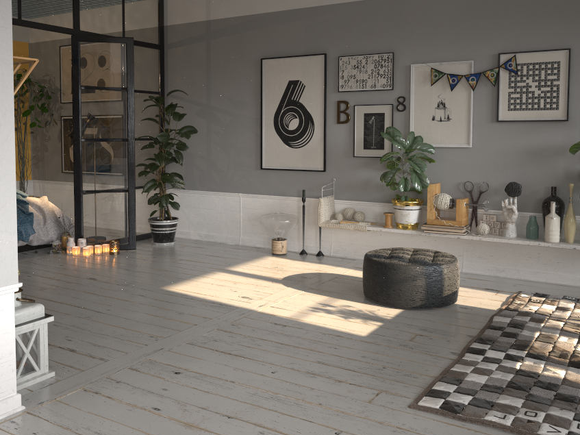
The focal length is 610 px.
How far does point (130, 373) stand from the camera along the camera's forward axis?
3281mm

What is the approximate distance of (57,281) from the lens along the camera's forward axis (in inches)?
207

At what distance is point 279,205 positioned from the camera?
676 cm

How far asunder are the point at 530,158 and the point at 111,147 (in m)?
4.18

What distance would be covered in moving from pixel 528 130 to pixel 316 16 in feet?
7.99

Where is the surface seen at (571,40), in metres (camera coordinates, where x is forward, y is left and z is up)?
(5.08, -2.36, 1.48)

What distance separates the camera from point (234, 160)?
6998 mm

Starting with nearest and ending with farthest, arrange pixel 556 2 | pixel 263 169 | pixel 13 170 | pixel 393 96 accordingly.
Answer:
pixel 13 170
pixel 556 2
pixel 393 96
pixel 263 169

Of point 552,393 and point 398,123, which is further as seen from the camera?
point 398,123

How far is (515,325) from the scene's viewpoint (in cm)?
411

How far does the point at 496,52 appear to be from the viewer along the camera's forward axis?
5.39 m

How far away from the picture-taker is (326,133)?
250 inches

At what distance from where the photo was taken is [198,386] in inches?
123

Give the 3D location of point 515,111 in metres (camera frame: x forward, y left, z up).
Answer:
(5.35, -1.99, 0.94)

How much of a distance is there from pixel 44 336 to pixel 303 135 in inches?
153

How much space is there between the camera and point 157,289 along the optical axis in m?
5.02

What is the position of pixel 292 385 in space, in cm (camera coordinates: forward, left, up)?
(315, -1, -85)

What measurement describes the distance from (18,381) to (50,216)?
3.91 m

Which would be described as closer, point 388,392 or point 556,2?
point 388,392

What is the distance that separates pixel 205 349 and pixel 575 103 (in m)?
3.69

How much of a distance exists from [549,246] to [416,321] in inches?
62.9

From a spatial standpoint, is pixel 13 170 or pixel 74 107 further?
pixel 74 107

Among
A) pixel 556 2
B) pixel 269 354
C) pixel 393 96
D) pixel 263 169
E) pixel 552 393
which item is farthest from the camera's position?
pixel 263 169
